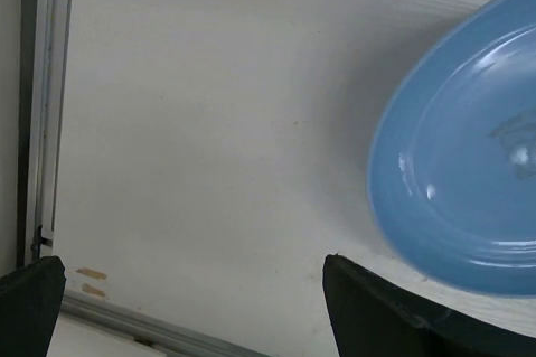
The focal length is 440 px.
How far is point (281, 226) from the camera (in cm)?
36.2
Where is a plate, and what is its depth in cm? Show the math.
Position in the image: (466, 160)
Edges: (464, 22), (464, 288)
Size in the image = 288 − 22 = 266 px
Actual size ≈ 17.9 cm
Depth = focal length × actual size ÷ size in the image = 440 × 17.9 ÷ 266 = 29.6 cm
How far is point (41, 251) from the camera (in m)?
0.448
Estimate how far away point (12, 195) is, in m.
0.459
